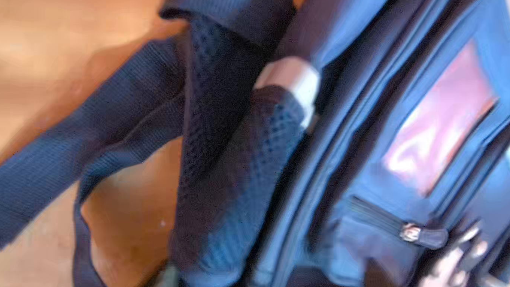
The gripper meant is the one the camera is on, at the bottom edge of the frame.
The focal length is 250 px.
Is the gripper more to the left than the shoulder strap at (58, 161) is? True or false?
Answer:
false
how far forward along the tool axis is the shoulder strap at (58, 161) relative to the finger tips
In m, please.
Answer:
0.036 m
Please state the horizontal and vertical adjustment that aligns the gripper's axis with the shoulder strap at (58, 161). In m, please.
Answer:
left 0.094 m, up 0.024 m
